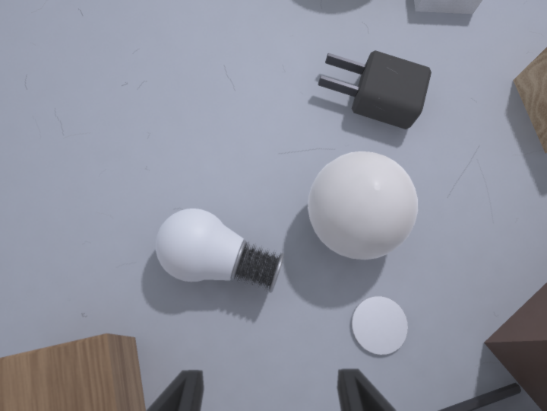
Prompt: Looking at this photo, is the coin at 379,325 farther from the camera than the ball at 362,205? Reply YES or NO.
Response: YES

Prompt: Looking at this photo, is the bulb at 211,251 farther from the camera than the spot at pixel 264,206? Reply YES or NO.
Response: NO

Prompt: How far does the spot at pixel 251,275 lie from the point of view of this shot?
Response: Estimated at 18.0 centimetres.

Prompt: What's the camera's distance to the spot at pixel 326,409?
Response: Approximately 18.3 centimetres.

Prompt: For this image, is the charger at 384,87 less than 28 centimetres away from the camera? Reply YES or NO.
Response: YES

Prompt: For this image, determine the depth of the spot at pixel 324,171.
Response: 17.9 centimetres from the camera.

